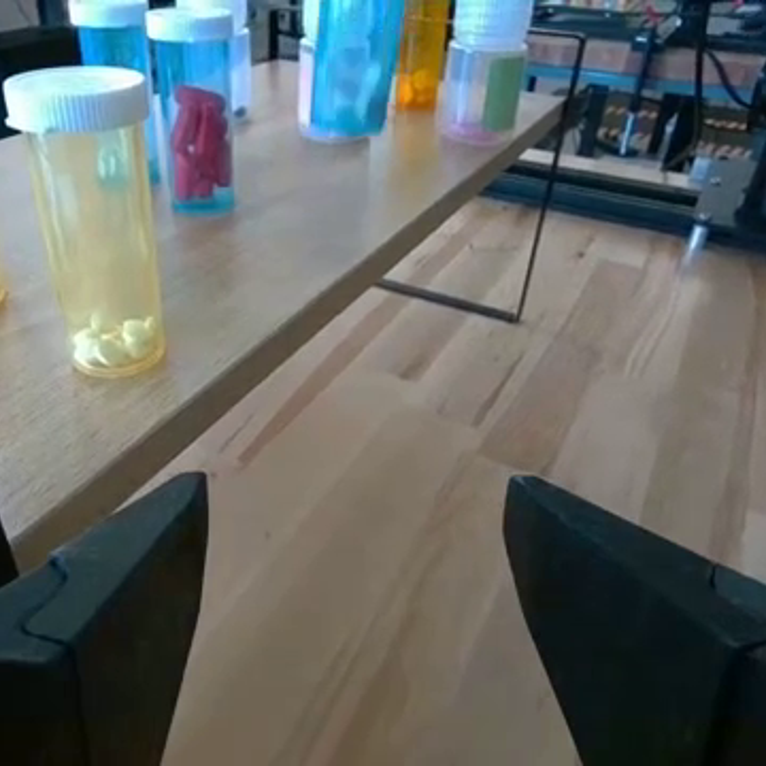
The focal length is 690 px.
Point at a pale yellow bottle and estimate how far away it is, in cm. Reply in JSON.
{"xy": [77, 105], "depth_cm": 12.2}
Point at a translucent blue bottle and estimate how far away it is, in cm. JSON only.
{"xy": [101, 50], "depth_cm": 23.3}
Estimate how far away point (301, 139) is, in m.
0.316
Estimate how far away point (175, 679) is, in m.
0.088
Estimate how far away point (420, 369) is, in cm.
42.9
